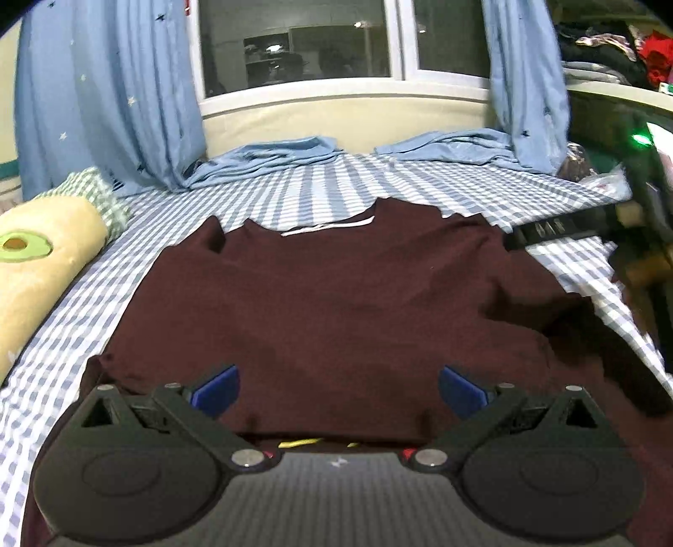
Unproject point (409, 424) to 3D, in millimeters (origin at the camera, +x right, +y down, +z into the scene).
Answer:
(41, 81, 174)

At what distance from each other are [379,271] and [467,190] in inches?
16.94

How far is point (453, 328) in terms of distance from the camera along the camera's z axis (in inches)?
9.78

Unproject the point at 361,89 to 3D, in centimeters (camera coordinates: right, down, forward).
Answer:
(7.7, -75.7, 99.3)

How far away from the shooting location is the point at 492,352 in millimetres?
220

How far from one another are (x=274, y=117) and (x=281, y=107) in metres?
0.043

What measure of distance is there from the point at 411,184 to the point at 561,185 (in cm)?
47.2

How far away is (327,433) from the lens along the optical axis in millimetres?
174

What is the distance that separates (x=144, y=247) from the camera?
0.517 m

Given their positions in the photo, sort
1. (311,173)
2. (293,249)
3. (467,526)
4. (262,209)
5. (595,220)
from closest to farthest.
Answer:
(467,526) < (595,220) < (293,249) < (262,209) < (311,173)

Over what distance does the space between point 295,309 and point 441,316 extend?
5.14 inches

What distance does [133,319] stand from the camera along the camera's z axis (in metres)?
0.287

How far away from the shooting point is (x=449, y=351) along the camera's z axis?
222 millimetres

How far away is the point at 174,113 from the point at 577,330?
3.646 feet

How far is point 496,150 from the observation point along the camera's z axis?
0.919 meters

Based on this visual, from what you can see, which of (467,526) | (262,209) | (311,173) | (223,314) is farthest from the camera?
(311,173)

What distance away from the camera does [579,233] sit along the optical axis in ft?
0.590

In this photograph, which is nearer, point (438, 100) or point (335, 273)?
point (335, 273)

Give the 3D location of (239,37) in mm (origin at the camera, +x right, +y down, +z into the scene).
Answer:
(-408, -1021, 896)

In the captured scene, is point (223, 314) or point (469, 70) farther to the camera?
point (469, 70)

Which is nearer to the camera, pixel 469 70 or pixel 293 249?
pixel 293 249

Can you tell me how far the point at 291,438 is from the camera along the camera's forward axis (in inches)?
6.96

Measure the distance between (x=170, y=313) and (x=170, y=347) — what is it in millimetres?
50
